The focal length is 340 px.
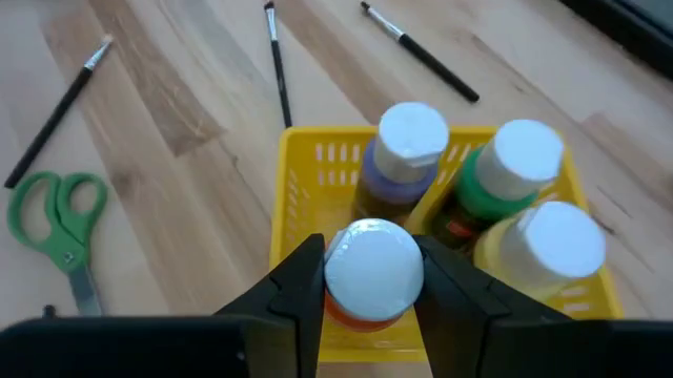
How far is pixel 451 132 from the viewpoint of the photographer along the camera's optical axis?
0.183 meters

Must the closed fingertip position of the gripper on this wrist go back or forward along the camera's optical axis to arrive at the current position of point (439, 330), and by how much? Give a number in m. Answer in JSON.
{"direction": "back", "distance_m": 0.030}

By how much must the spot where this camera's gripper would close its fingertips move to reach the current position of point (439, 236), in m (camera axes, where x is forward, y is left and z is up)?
(0.080, -0.046, -0.007)

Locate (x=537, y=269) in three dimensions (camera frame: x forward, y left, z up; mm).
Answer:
(114, -68, -27)

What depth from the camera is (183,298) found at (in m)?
0.201

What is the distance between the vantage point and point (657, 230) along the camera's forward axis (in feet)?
0.725

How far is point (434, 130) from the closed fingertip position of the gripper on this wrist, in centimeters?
5.3

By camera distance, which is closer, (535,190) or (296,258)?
(296,258)

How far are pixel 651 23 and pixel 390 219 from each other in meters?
0.294

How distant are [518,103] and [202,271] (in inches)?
10.15

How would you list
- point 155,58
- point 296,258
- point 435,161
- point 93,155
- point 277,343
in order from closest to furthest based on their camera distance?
point 277,343, point 296,258, point 435,161, point 93,155, point 155,58

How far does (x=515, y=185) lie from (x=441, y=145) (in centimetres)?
3.2

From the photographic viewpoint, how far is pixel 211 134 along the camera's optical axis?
24.7cm

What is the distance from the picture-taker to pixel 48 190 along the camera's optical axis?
0.225 meters

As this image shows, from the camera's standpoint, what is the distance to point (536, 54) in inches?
11.19

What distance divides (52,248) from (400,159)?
221 millimetres

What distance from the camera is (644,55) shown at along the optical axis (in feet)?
0.916

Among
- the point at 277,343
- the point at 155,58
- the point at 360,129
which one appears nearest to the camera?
the point at 277,343

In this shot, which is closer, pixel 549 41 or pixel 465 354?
pixel 465 354

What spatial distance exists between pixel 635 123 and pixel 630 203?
7.1 cm

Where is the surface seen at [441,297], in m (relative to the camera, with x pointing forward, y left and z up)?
(0.077, -0.024, -0.024)

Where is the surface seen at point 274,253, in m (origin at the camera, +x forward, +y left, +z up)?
(0.155, 0.028, -0.029)

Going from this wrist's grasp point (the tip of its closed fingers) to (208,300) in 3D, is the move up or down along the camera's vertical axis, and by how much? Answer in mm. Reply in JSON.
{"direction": "down", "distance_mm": 47}

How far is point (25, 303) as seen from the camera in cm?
19.8

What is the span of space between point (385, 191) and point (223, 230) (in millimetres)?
120

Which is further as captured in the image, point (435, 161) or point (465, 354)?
point (435, 161)

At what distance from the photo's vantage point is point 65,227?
21.5 centimetres
